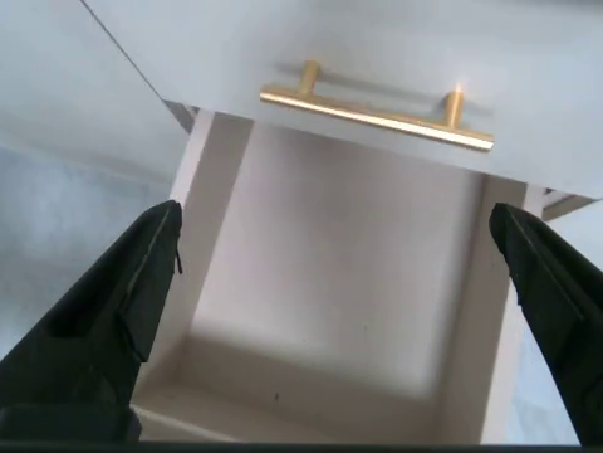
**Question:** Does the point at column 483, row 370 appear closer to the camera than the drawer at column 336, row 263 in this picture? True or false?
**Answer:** true

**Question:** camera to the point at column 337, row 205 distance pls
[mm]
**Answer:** approximately 527 mm

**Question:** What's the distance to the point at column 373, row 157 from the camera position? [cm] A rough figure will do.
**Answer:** approximately 53 cm

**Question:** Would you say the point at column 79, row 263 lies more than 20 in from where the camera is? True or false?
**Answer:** true

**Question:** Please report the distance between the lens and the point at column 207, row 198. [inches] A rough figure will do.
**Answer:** approximately 18 in

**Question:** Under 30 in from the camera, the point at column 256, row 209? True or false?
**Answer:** true

